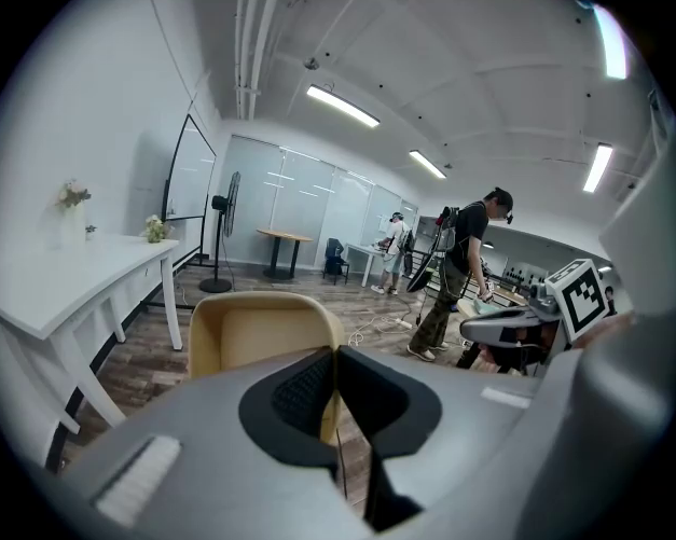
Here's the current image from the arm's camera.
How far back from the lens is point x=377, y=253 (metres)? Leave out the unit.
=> 3.244
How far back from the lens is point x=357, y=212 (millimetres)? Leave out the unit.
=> 3942
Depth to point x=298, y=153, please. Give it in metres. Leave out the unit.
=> 2.865
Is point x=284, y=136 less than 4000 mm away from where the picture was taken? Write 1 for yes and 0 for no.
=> 1
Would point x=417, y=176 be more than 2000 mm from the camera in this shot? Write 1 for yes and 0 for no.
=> 1
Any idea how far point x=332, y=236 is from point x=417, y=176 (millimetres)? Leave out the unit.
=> 3605
